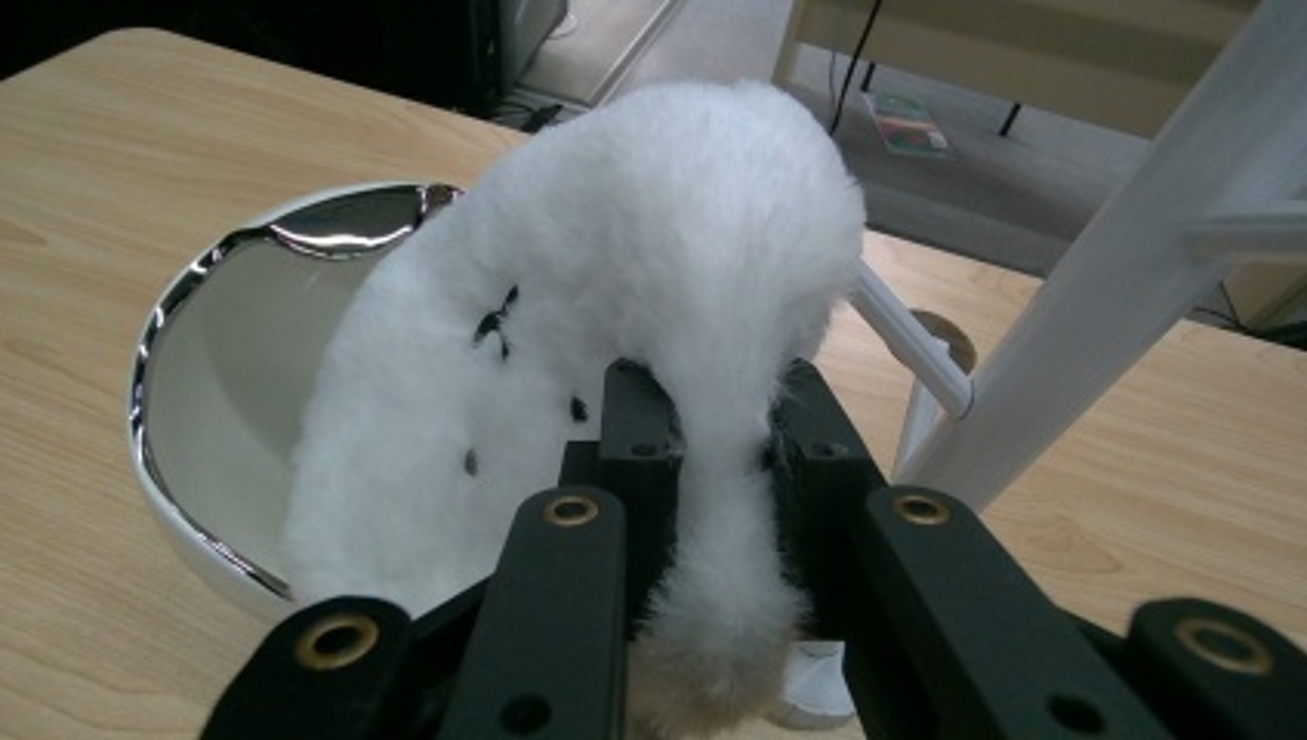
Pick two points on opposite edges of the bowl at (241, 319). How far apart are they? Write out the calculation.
Real size ≈ 9.8 cm
Edges: (182, 558), (327, 191)
Size in the image = √((327 − 182)² + (558 − 191)²) = 395 px
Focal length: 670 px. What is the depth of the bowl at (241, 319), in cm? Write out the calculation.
Depth = focal length × real size ÷ size in the image = 670 × 9.8 ÷ 395 = 16.6 cm
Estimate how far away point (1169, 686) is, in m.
0.052
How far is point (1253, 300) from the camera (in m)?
1.412
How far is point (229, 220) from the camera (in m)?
0.340
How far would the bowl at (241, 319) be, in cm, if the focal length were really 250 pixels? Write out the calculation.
Depth = focal length × real size ÷ size in the image = 250 × 9.8 ÷ 395 = 6.2 cm
